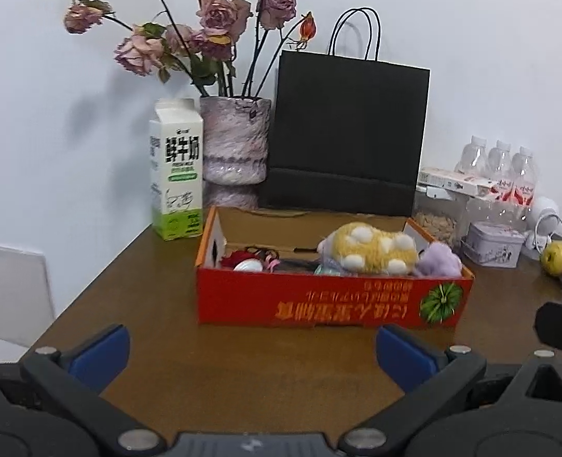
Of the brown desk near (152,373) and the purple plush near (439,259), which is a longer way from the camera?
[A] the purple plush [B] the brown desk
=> A
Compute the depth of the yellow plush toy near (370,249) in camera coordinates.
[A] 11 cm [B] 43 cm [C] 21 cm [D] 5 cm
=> B
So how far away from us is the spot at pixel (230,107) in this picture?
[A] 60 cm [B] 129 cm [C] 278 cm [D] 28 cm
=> A
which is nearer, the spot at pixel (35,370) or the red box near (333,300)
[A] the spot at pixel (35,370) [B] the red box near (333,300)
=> A
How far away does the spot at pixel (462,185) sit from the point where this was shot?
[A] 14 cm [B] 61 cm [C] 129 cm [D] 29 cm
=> B
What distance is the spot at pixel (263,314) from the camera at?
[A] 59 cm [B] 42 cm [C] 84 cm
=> B
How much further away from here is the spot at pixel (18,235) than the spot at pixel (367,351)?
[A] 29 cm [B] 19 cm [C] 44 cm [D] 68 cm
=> C
